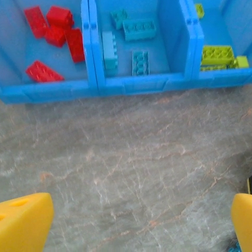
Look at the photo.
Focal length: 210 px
Fingertips to the blue tray @ (142,85): how far? A rough figure will do.
I estimate 0.27 m.
